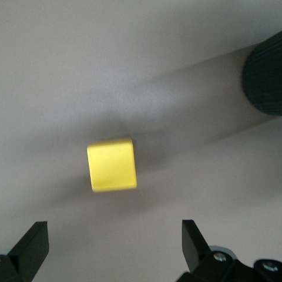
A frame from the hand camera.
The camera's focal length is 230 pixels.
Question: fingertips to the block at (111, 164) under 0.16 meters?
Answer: yes

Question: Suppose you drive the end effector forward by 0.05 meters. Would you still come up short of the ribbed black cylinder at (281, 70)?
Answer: yes

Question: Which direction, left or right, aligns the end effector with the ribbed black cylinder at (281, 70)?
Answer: right

